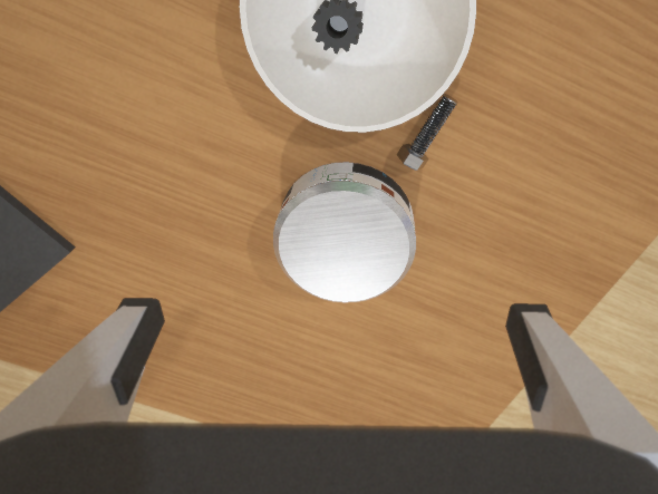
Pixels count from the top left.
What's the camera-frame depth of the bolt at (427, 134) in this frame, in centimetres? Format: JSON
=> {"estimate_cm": 28.5}
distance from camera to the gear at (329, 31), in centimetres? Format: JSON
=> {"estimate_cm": 25.4}
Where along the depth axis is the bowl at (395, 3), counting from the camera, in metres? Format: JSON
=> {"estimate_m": 0.258}
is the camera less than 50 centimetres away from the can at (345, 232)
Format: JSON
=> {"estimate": true}
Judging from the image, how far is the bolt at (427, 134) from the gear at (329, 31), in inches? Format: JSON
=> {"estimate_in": 3.0}
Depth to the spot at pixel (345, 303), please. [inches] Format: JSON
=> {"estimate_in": 14.6}
